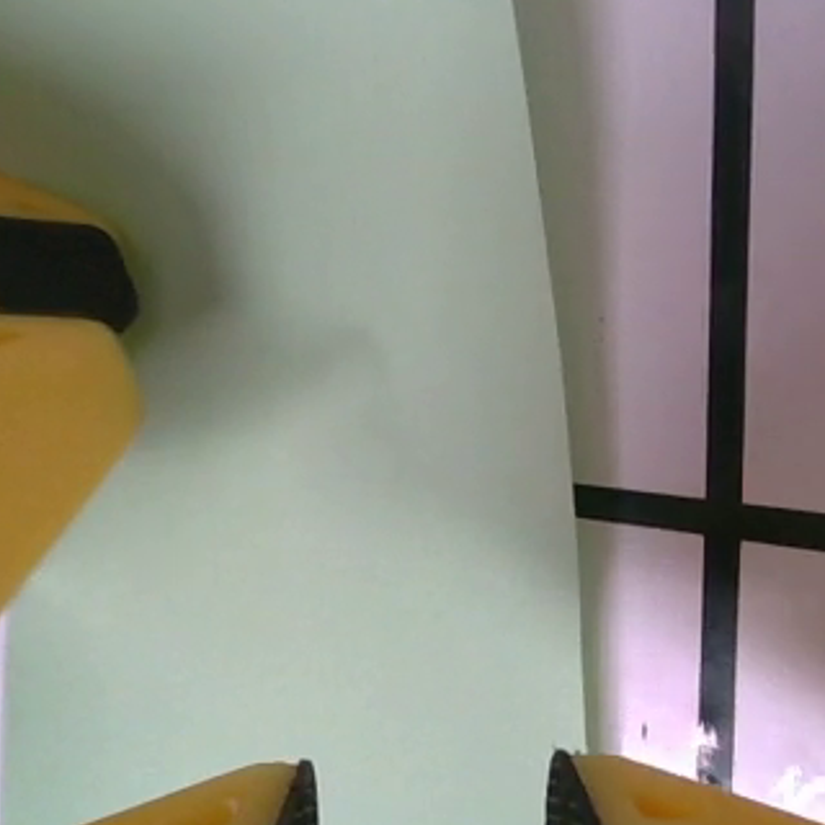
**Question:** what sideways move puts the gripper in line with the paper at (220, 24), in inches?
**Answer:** 1.1 in to the left.

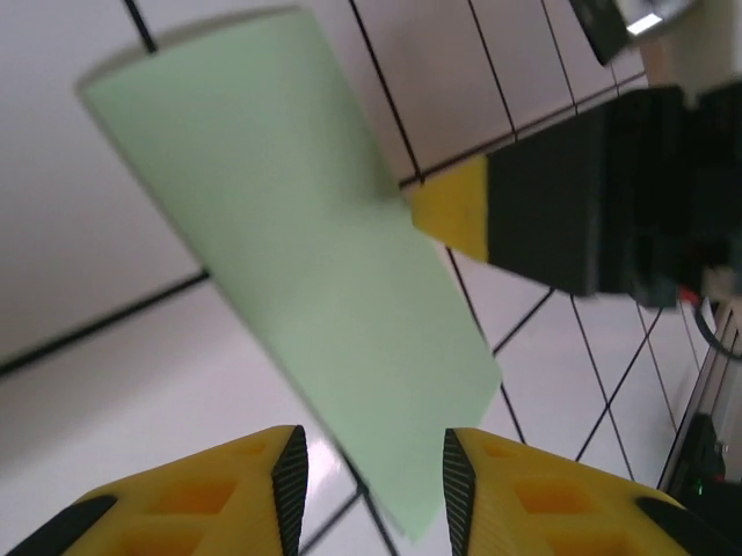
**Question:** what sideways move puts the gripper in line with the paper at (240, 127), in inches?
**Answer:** 1.9 in to the left.

